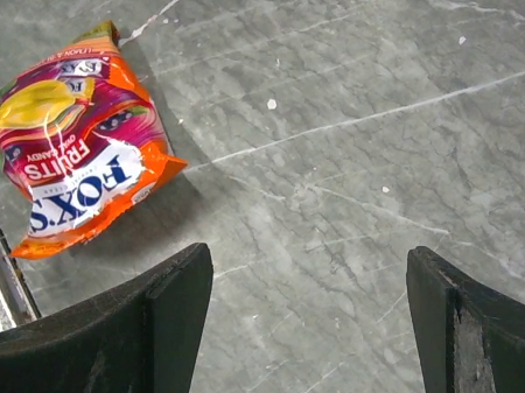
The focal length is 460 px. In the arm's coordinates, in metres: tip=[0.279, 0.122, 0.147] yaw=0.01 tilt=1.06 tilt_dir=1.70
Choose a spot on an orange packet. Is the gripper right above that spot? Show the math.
Orange packet: pixel (72, 131)
Spot straight below the gripper: (369, 261)
Error right in the picture ≈ -0.189 m
Error up in the picture ≈ 0.085 m
Picture right, in the arm's axes = (cos(yaw), sin(yaw)) = (cos(0.01), sin(0.01)) = (1.000, 0.010)
Picture up, in the arm's axes = (-sin(yaw), cos(yaw)) = (-0.010, 1.000)
Move = error right · picture right + error up · picture up = -0.189 · (1.000, 0.010) + 0.085 · (-0.010, 1.000) = (-0.190, 0.083) m
Goal = tip + move = (0.279, 0.122) + (-0.190, 0.083) = (0.089, 0.205) m
Length of the move = √((-0.190)² + 0.083²) = 0.207 m
Lined up (within 0.02 m)? 0.207 ≥ 0.02, so no
